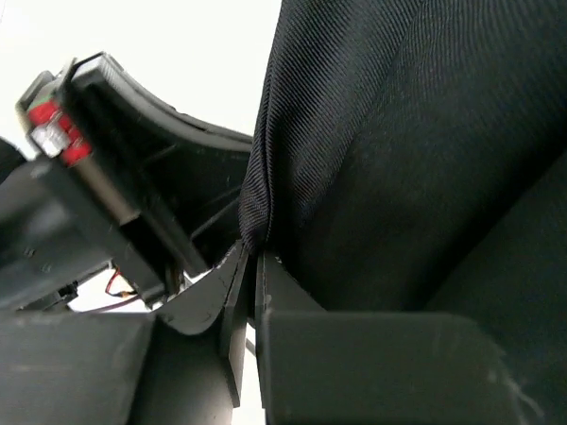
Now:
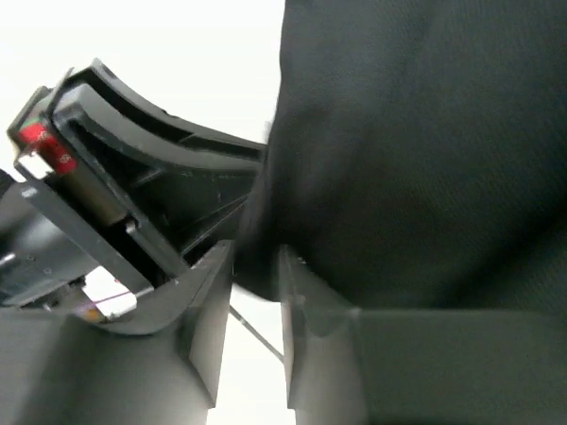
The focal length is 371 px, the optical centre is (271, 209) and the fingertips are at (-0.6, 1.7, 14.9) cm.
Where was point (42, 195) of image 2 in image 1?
[54, 176]
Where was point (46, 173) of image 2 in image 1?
[60, 151]
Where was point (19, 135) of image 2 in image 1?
[28, 113]
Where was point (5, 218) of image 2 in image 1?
[4, 208]
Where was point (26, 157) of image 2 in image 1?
[40, 131]
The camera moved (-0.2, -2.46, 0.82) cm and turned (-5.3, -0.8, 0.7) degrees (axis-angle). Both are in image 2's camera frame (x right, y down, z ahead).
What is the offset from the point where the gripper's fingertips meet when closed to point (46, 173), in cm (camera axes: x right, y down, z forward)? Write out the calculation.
Same point in image 1: (60, 151)
Lens distortion: small
Without the rotation = (60, 151) rotated by (5.3, 0.8, -0.7) degrees = (62, 118)
Disparity in y = 118 − 173 = -55 px
Pixels from centre = 118 − 209 = -91 px
Depth = (focal length × move down − pixels from centre × move ahead) ÷ disparity = (371 × (-2.46) − (-91) × 0.82) ÷ (-55) = (-912.66 − (-74.62)) ÷ (-55) = -838.04 ÷ (-55) = 15.2 cm
Right of the camera = (x − centre x) × depth ÷ focal length = (46 − 271) × 15.2 ÷ 371 = -9.2 cm
Down from the camera = (y − centre y) × depth ÷ focal length = (173 − 209) × 15.2 ÷ 371 = -1.5 cm
Offset = (right, down, depth) − fingertips = (-9.2, -1.5, 15.2) − (-0.6, 1.7, 14.9) = (-8.6, -3.2, 0.3) cm
If I closed now, would that point be between the fingertips? no
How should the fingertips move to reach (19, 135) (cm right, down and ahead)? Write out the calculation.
Same point in image 1: (28, 113)
Lens distortion: small
Without the rotation = (28, 113) rotated by (5.3, 0.8, -0.7) degrees = (27, 79)
Disparity in y = 79 − 135 = -56 px
Pixels from centre = 79 − 209 = -130 px
Depth = (focal length × move down − pixels from centre × move ahead) ÷ disparity = (371 × (-2.46) − (-130) × 0.82) ÷ (-56) = (-912.66 − (-106.6)) ÷ (-56) = -806.06 ÷ (-56) = 14.4 cm
Right of the camera = (x − centre x) × depth ÷ focal length = (19 − 271) × 14.4 ÷ 371 = -9.8 cm
Down from the camera = (y − centre y) × depth ÷ focal length = (135 − 209) × 14.4 ÷ 371 = -2.9 cm
Offset = (right, down, depth) − fingertips = (-9.8, -2.9, 14.4) − (-0.6, 1.7, 14.9) = (-9.2, -4.6, -0.5) cm
If I closed now, would that point be between the fingertips? no
